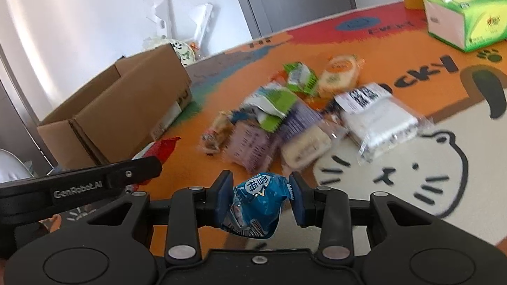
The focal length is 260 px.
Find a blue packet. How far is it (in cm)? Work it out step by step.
Position in the image: (253, 216)
Opposite edges: (233, 197), (280, 211)
Apparent size = √((280 − 233)² + (211 − 197)²) = 49 px
Physical size ≈ 2.4 cm
Distance from the camera = focal length × physical size / apparent size = 260 × 2.4 / 49 = 12.7 cm
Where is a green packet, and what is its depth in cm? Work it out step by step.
Position in the image: (272, 102)
Opposite edges: (254, 92), (285, 117)
Apparent size = √((285 − 254)² + (117 − 92)²) = 40 px
Physical size ≈ 3.4 cm
Distance from the camera = focal length × physical size / apparent size = 260 × 3.4 / 40 = 22.1 cm
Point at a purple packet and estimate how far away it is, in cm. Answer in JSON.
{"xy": [301, 117], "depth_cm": 21.2}
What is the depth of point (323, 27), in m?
0.53
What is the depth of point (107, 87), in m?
0.41
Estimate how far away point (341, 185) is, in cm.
18.1
